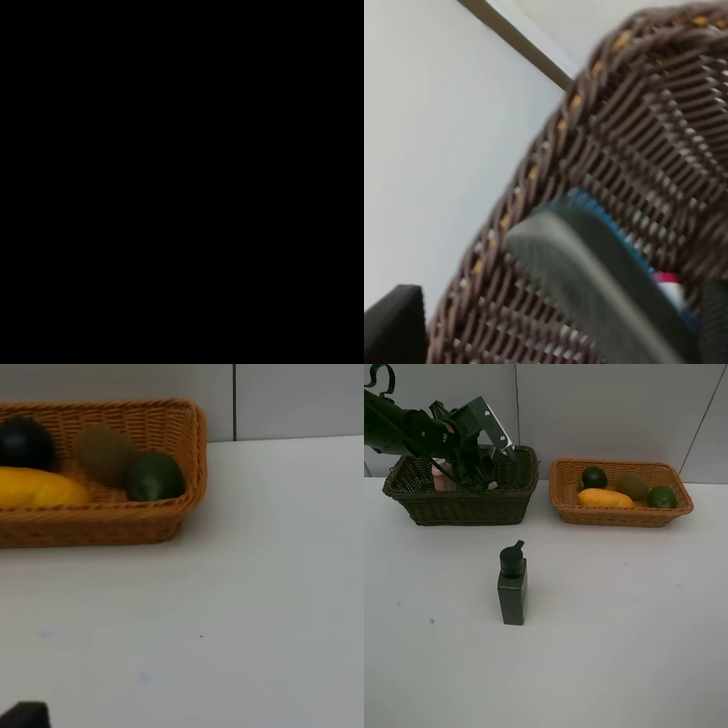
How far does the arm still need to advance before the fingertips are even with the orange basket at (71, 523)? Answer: 36.2 cm
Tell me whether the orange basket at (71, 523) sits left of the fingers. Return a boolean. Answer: true
